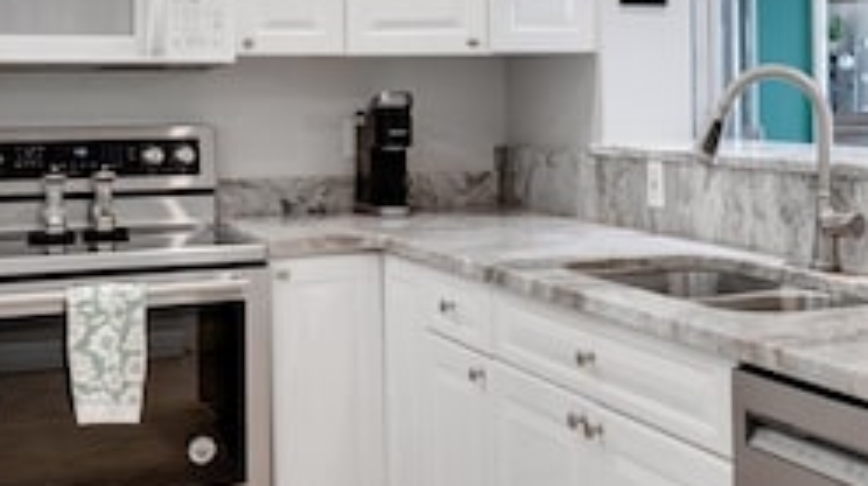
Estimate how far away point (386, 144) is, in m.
3.799
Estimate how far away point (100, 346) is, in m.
3.021
